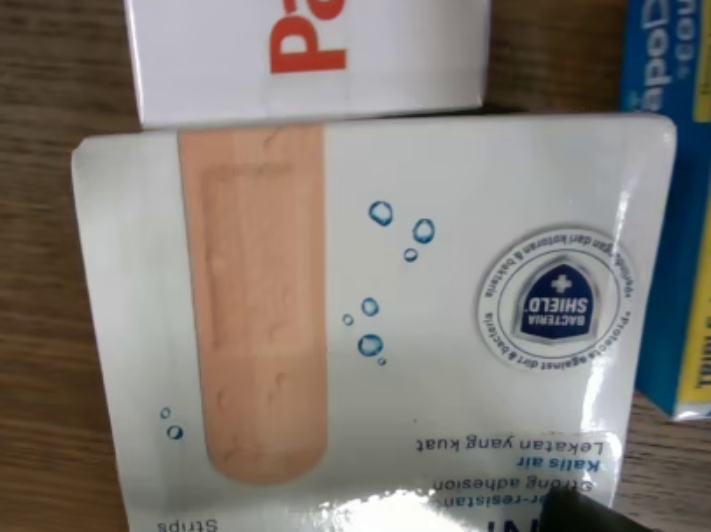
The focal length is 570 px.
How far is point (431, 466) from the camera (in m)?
0.091
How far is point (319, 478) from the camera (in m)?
0.092
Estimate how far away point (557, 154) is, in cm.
7.8
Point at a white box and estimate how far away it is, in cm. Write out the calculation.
Location: (244, 56)
Edges: (133, 61), (485, 61)
Size in pixels = 485 - 133 = 352 px
True size: about 5.3 cm
Distance from the camera = focal length * true size / size in pixels = 570 * 5.3 / 352 = 8.6 cm
